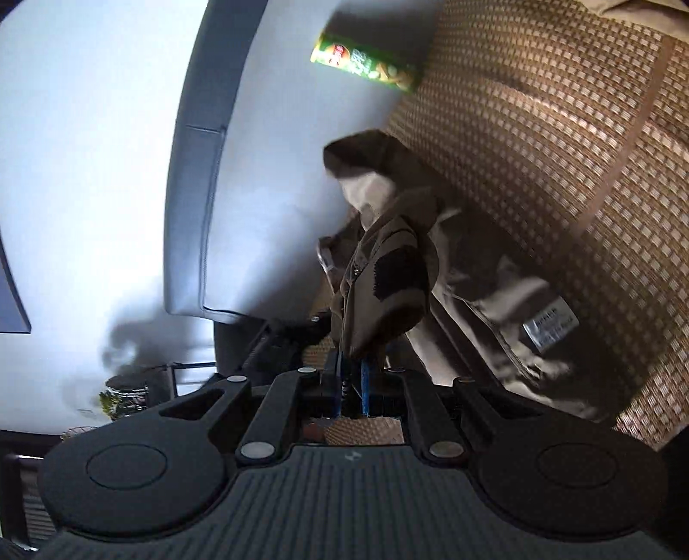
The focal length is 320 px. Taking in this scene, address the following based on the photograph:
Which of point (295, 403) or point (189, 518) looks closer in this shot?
point (189, 518)

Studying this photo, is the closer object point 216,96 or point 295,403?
point 295,403

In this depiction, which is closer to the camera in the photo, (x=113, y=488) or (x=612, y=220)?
(x=113, y=488)

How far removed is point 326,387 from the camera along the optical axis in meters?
0.10

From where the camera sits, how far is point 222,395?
3.11 inches

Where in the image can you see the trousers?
[383, 275]

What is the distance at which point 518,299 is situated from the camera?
296mm

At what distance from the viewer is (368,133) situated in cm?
43.9

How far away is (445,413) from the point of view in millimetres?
69

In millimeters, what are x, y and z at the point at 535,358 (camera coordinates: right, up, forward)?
(191, -74, 270)

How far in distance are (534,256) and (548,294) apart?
0.06 meters

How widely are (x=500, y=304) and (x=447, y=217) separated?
0.439 feet

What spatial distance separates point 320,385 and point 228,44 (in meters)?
0.60

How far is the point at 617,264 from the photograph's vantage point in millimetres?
226

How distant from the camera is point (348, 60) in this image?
0.45 metres

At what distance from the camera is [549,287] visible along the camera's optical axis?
277 millimetres

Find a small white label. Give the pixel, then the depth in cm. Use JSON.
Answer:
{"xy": [549, 325], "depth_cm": 26.5}

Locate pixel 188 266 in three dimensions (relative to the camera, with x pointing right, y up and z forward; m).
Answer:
(-0.414, 0.045, 0.789)

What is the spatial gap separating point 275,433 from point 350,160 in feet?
1.30

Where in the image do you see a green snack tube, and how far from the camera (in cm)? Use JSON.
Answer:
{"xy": [366, 62], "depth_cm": 45.6}
